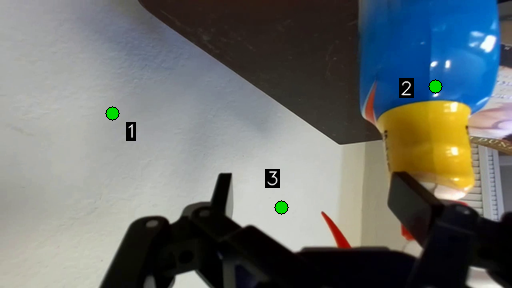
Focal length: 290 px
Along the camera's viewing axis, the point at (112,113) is 55cm out.
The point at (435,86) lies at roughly 16cm from the camera.
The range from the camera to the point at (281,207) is 89cm.
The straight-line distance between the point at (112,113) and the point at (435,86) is 54cm.
